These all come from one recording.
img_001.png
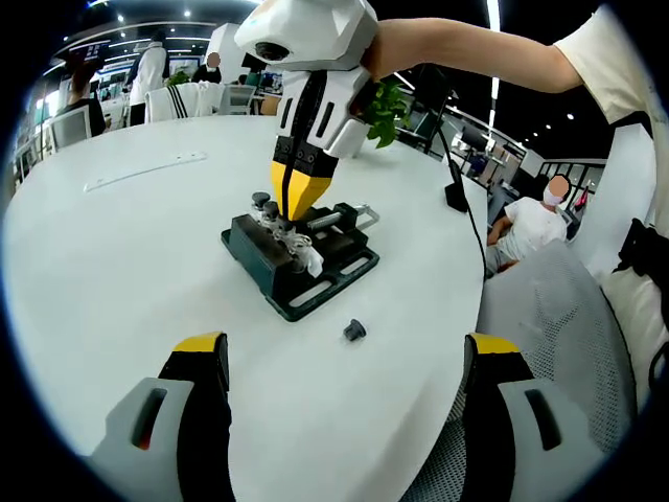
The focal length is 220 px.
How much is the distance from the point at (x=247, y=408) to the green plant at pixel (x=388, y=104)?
27.4 inches
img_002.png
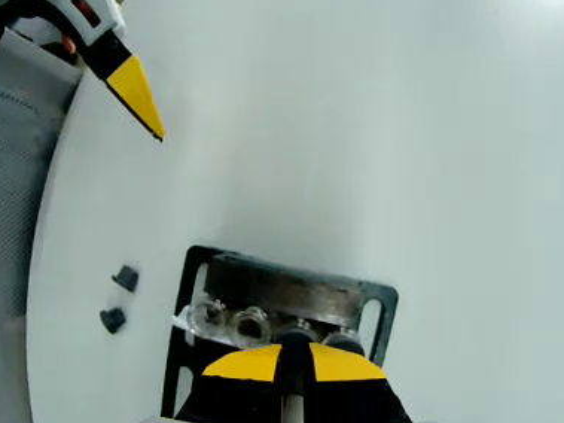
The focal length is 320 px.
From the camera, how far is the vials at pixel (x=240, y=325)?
5.7 inches
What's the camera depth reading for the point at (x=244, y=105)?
8.7 inches
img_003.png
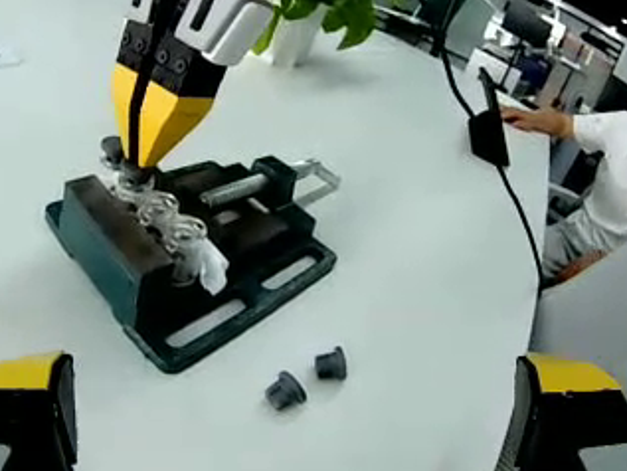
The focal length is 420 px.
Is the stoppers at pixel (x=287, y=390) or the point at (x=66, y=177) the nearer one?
the stoppers at pixel (x=287, y=390)
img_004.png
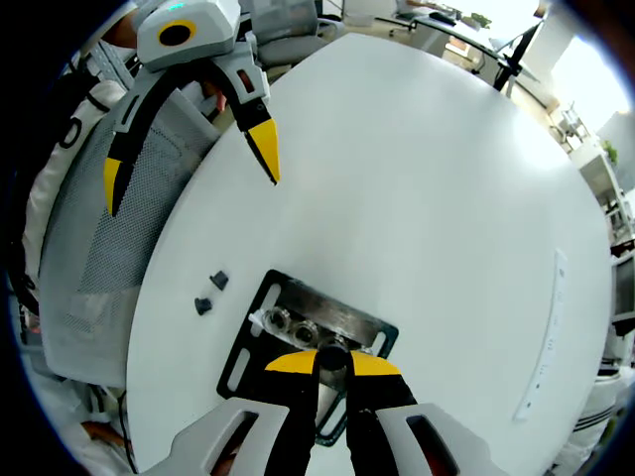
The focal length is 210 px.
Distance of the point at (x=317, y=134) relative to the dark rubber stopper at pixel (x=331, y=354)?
9.6 inches
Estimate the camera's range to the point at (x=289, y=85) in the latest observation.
10.4 inches
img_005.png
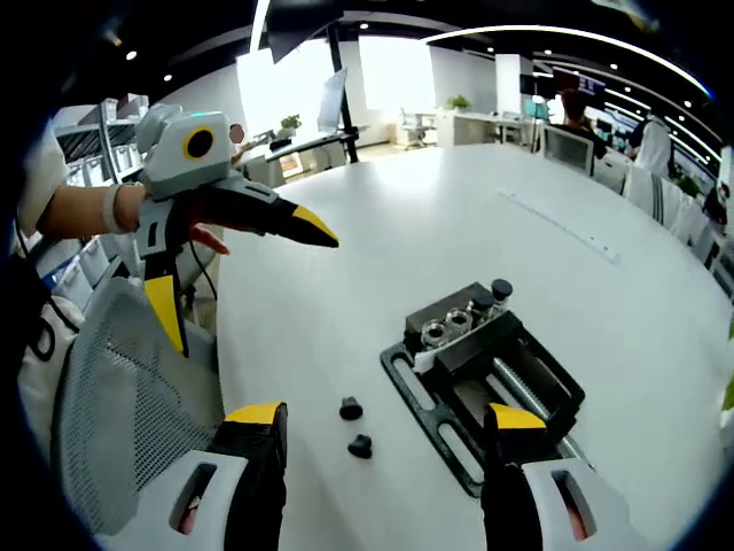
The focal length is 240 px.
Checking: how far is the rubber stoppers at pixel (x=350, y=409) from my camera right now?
6.8 inches
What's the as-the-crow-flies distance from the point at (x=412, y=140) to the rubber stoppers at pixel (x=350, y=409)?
191.0 inches
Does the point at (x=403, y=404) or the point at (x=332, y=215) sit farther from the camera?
the point at (x=332, y=215)
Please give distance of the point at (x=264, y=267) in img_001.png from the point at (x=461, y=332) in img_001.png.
9.3 inches
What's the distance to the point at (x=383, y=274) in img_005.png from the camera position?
11.8 inches
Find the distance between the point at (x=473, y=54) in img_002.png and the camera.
8.3 inches
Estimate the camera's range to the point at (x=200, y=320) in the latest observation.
49.2 inches
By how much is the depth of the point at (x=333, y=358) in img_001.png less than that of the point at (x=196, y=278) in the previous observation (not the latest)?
1.3 inches
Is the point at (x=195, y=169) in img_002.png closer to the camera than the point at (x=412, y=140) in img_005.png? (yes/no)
yes
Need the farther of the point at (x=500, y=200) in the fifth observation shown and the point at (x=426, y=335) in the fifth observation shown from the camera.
the point at (x=500, y=200) in the fifth observation shown
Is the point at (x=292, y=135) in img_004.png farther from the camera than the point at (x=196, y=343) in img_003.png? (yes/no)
yes
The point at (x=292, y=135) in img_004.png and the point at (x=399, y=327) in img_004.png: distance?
10.1 inches
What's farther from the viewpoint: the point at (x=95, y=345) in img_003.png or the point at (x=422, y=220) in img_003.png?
the point at (x=422, y=220) in img_003.png
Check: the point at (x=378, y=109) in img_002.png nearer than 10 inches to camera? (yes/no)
yes
